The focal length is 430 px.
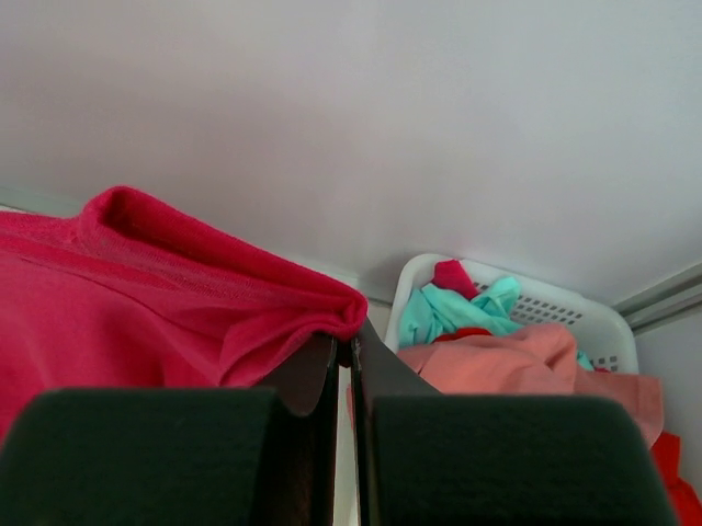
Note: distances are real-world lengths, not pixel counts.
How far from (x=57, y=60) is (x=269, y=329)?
33.1cm

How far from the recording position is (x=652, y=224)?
35.8 centimetres

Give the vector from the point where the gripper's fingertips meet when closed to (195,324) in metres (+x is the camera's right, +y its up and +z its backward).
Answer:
(-0.052, -0.004, -0.001)

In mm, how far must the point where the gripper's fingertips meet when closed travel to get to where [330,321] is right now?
23

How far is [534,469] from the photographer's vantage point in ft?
0.10

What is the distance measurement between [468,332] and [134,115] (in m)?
0.37

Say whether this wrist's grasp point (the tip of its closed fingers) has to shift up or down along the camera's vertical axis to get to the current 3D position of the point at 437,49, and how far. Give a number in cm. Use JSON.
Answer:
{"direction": "up", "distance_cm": 14.8}

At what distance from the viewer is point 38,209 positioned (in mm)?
514

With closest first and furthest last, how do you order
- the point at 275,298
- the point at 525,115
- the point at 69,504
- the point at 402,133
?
the point at 69,504 → the point at 275,298 → the point at 525,115 → the point at 402,133

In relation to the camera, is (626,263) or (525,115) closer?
(525,115)

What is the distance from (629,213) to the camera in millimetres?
351

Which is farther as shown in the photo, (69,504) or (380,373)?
(380,373)

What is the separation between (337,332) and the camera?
0.12 meters

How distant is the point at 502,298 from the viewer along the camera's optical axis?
454mm

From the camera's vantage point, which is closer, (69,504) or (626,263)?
(69,504)

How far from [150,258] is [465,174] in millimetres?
278

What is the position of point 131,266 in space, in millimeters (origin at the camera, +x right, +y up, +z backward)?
(-68, -1, -132)

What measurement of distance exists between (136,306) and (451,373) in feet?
0.83

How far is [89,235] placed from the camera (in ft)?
0.40

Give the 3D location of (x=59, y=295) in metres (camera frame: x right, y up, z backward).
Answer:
(-0.105, -0.012, -0.153)

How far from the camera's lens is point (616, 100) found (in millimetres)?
266

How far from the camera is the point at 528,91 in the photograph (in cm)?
27.3

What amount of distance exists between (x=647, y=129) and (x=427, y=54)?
15.5 cm

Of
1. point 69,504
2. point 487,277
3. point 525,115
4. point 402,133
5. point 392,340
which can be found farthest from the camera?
point 487,277

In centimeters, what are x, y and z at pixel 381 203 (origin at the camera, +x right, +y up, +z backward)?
(2.7, 5.6, -40.4)

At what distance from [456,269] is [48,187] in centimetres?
48.1

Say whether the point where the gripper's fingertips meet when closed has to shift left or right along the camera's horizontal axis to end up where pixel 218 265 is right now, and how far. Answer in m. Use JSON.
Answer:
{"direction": "left", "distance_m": 0.038}
